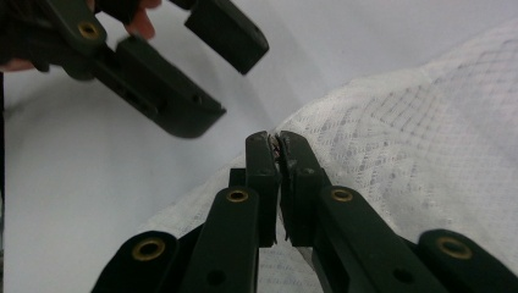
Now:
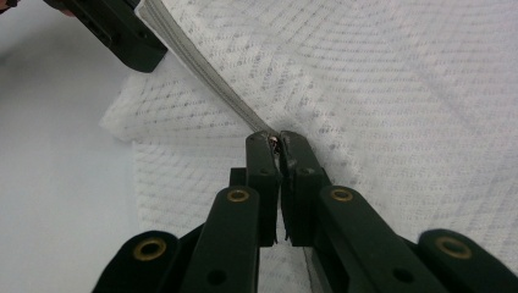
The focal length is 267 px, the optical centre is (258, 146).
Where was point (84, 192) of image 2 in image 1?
hidden
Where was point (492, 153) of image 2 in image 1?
out of view
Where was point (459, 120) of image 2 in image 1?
out of view
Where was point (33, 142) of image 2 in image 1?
[61, 210]
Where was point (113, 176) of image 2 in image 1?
hidden
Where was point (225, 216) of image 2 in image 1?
on the gripper
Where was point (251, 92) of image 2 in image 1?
hidden
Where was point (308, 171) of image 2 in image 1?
on the gripper
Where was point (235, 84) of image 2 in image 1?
hidden
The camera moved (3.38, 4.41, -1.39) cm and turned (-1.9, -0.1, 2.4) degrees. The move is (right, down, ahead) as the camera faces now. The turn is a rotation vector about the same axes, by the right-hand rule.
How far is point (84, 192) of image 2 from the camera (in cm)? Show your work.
Match in image 1: hidden, so can't triangulate
Estimated depth ≈ 15.9 cm
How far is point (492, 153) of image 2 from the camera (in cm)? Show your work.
Match in image 1: out of view, so can't triangulate
Estimated depth ≈ 11.2 cm
